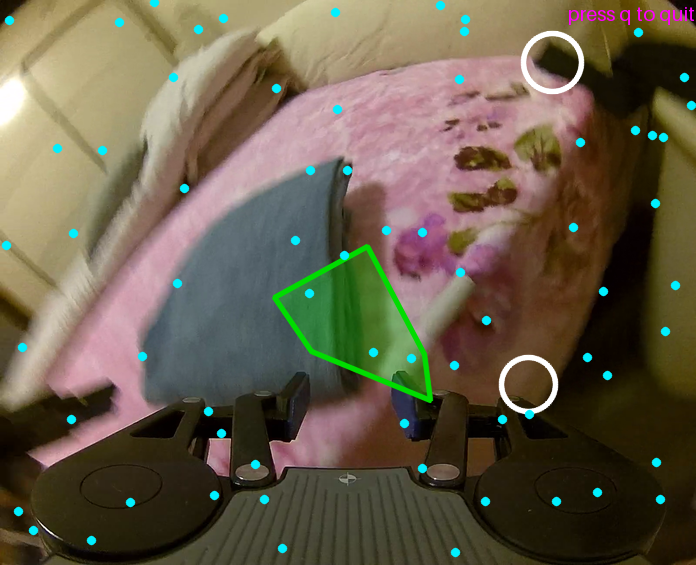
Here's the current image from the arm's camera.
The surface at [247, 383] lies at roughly 24 cm from the camera.
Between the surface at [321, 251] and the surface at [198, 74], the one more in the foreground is the surface at [321, 251].
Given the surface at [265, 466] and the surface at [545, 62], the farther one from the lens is the surface at [545, 62].
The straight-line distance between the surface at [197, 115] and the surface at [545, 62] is 81 cm.
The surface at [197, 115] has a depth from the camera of 71 cm.
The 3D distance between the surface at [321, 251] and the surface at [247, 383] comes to 12 cm.
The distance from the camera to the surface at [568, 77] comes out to 28 cm.
